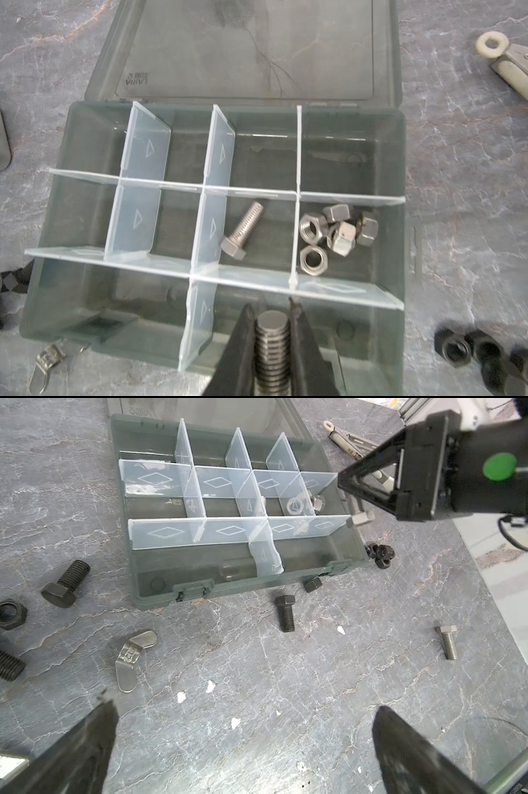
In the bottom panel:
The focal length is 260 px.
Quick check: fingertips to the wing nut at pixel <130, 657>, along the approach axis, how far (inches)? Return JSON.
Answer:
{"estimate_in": 4.3}
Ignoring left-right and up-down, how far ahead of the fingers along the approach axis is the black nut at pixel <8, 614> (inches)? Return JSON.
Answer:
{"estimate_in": 4.6}
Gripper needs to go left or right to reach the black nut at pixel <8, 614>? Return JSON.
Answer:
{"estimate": "left"}
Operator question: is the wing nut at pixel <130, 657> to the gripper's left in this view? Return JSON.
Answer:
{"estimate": true}
